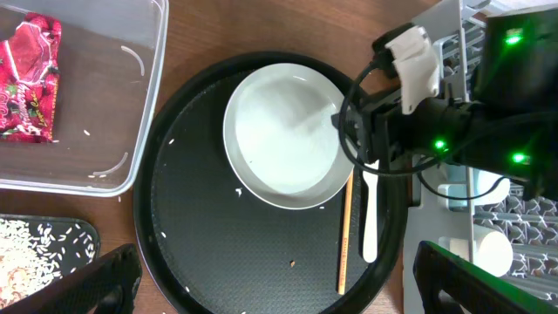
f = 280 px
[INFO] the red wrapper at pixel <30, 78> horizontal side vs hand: left
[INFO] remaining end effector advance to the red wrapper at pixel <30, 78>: 20.5 cm
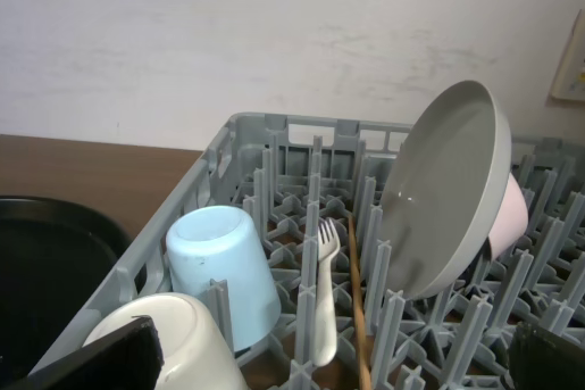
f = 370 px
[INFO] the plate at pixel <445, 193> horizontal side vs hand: right
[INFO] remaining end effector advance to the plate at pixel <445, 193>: 22.0 cm
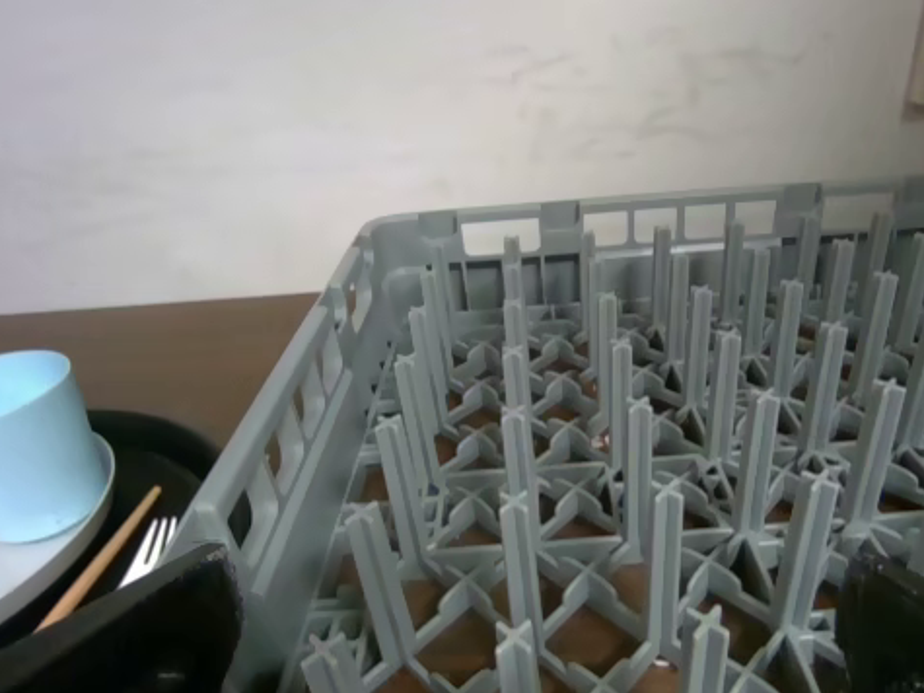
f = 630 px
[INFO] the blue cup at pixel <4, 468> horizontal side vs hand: left
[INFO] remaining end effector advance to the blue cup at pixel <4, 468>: 18.4 cm
